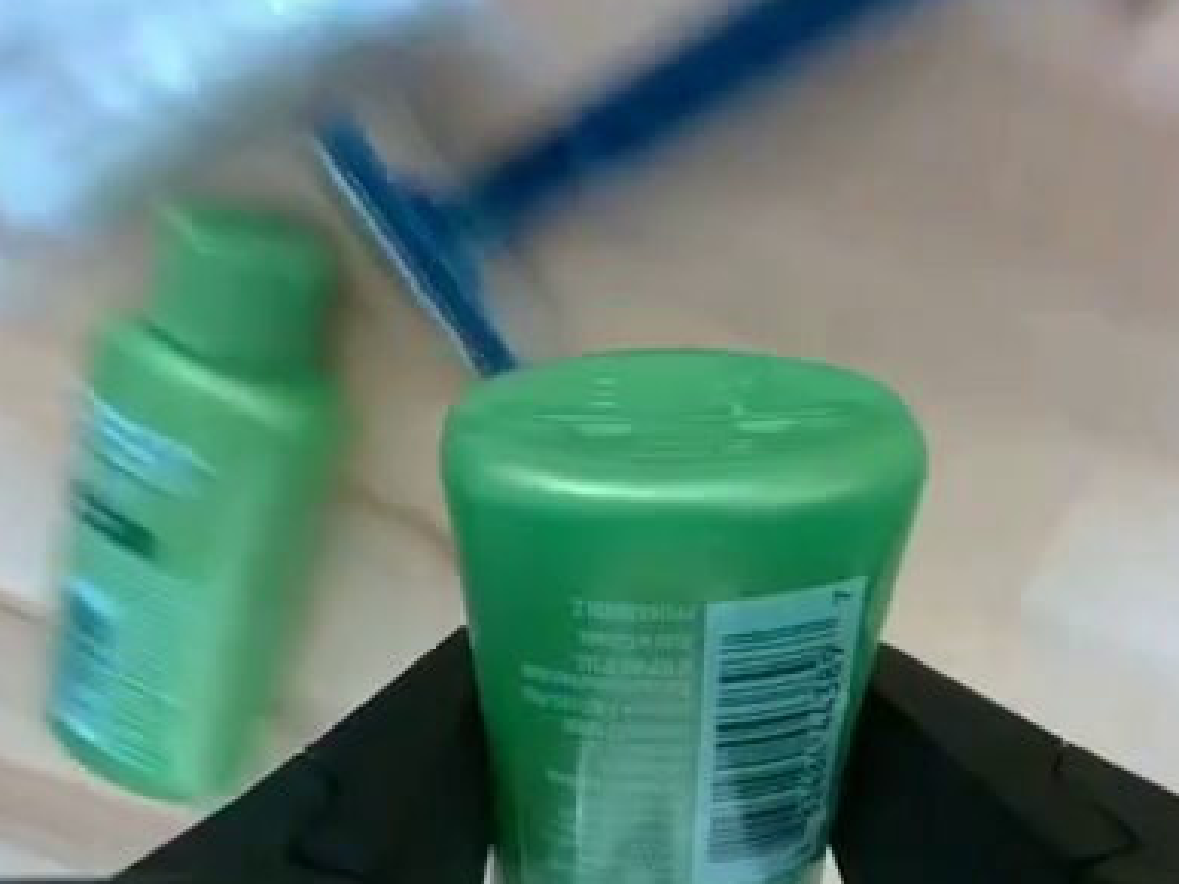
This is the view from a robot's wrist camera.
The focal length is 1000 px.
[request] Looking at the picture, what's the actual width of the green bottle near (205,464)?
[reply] 3.6 cm
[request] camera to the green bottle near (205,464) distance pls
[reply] 14.0 cm
